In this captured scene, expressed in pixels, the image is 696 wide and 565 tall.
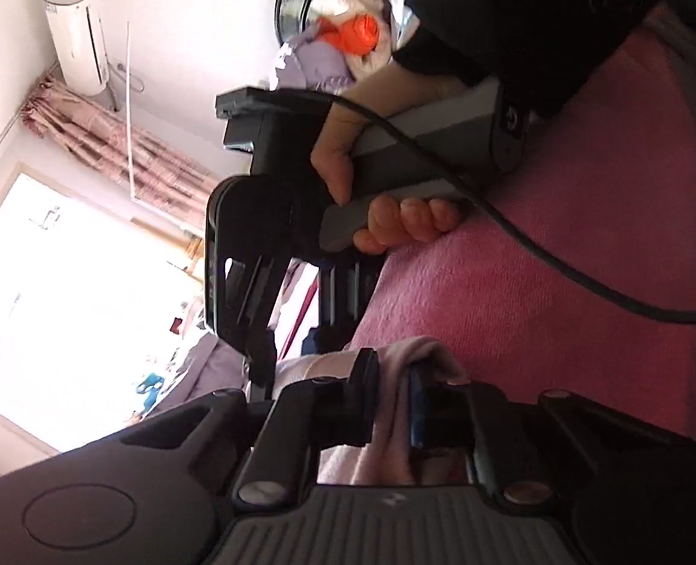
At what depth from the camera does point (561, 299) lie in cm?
14.8

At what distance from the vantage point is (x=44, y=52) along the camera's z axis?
218.1cm

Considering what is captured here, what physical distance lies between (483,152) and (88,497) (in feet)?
0.53

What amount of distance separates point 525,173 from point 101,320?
133.65 inches

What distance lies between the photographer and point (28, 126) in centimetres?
231.1

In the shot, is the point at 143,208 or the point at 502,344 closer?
the point at 502,344

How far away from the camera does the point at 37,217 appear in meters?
2.84

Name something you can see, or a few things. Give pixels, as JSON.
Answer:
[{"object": "black cable", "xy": [577, 278]}, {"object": "garment", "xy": [392, 394]}]

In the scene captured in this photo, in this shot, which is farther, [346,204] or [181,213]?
[181,213]

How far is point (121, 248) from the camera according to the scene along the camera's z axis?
120.15 inches

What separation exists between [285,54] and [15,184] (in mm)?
2298

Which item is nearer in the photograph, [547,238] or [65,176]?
[547,238]

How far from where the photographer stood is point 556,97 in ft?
0.53

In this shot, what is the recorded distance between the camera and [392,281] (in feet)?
0.74

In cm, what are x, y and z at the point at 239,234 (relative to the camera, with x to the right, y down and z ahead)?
(-5.3, -2.3, 21.4)

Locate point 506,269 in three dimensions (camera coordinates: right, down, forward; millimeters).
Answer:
(62, -5, 169)

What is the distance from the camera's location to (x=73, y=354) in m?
2.87

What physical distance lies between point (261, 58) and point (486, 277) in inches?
82.00
